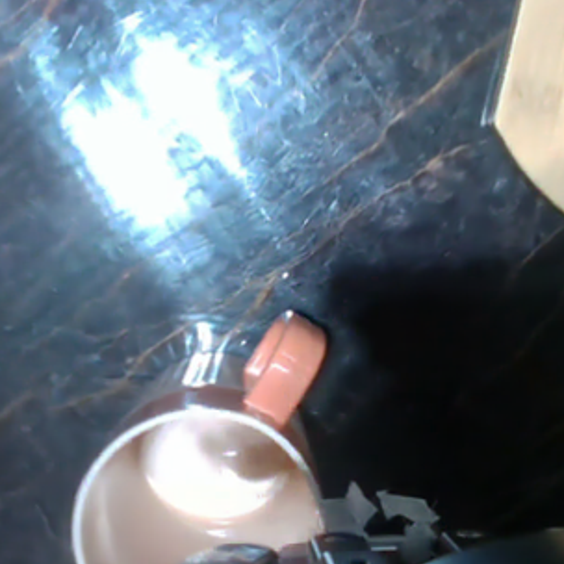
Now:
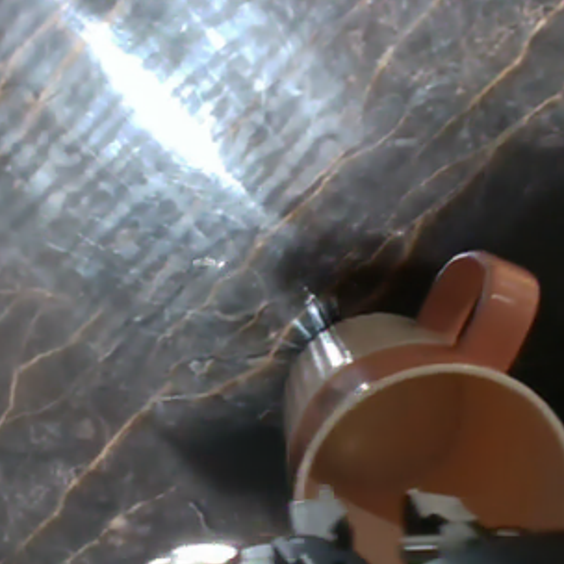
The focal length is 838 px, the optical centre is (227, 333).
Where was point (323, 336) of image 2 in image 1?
[172, 368]
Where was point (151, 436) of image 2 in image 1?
[7, 438]
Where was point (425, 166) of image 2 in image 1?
[282, 227]
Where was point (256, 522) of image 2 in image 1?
hidden
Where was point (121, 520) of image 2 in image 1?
out of view
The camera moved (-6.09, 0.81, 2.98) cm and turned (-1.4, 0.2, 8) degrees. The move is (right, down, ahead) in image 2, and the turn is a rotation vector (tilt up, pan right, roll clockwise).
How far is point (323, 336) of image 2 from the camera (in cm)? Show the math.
Same point in image 1: (172, 368)
Lens distortion: small
Without the rotation = (172, 368) rotated by (1.4, -0.2, -8) degrees = (173, 355)
Disparity in x = 173 - 323 = -150 px
Pixels from centre = 173 - 227 = -54 px
Depth = (focal length * move right - pixels from centre * move ahead) / disparity = (838 * (-6.09) - (-54) * 2.98) / (-150) = (-5103.42 - (-160.92)) / (-150) = -4942.5 / (-150) = 33.0 cm
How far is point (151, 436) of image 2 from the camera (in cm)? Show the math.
Same point in image 1: (7, 438)
Lens distortion: small
Without the rotation = (7, 438) rotated by (1.4, -0.2, -8) degrees = (20, 447)
Disparity in x = 20 - 151 = -131 px
Pixels from centre = 20 - 227 = -207 px
Depth = (focal length * move right - pixels from centre * move ahead) / disparity = (838 * (-6.09) - (-207) * 2.98) / (-131) = (-5103.42 - (-616.86)) / (-131) = -4486.56 / (-131) = 34.2 cm
